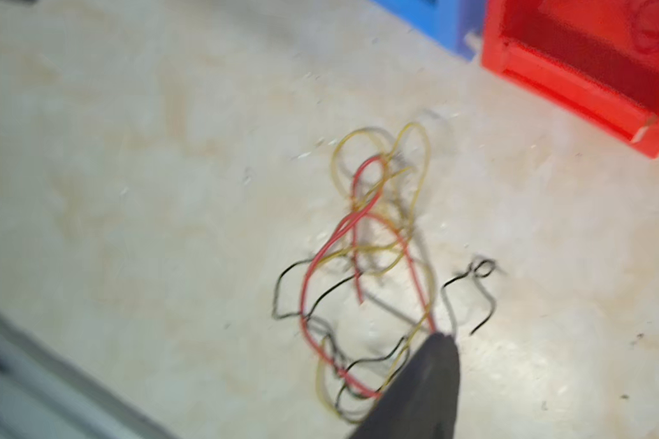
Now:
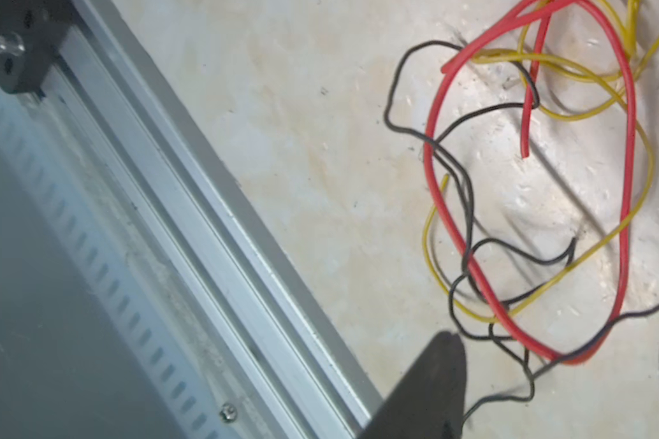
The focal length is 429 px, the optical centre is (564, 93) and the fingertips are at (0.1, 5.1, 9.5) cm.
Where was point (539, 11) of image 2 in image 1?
[349, 224]
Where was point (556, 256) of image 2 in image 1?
[392, 350]
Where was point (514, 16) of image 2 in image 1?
[338, 231]
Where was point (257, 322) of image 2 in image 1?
out of view
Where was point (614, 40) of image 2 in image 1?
[389, 226]
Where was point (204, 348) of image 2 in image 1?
out of view
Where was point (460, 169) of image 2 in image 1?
[327, 327]
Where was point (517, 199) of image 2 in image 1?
[369, 331]
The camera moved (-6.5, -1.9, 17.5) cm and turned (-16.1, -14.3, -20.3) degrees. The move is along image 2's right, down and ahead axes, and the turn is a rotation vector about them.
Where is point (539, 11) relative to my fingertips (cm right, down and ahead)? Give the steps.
Same point in image 1: (349, 224)
Lens distortion: small
With the camera's turn undone = (349, 224) rotated by (16.1, 14.3, 20.3) degrees = (464, 40)
Shift in x = 464 − 539 = -75 px
Pixels from centre = 464 − 564 = -100 px
Depth = (focal length × move right − pixels from centre × move ahead) / shift = (429 × (-6.5) − (-100) × 17.5) / (-75) = (-2788.5 − (-1750)) / (-75) = -1038.5 / (-75) = 13.8 cm
Right of the camera ≈ -0.8 cm
Down from the camera ≈ -2.5 cm
Offset = (right, down, depth) − fingertips = (-0.8, -2.5, 13.8) − (0.1, 5.1, 9.5) = (-0.9, -7.6, 4.3) cm
If I closed now, would that point be between the fingertips? no
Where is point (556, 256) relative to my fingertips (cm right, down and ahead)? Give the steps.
Same point in image 1: (392, 350)
Lens distortion: small, but non-square pixels can throw off triangulation
Depth ≈ 16.8 cm
Right of the camera ≈ -0.3 cm
Down from the camera ≈ 5.9 cm
Offset = (right, down, depth) − fingertips = (-0.3, 5.9, 16.8) − (0.1, 5.1, 9.5) = (-0.4, 0.8, 7.3) cm
If I closed now, would that point be between the fingertips? no
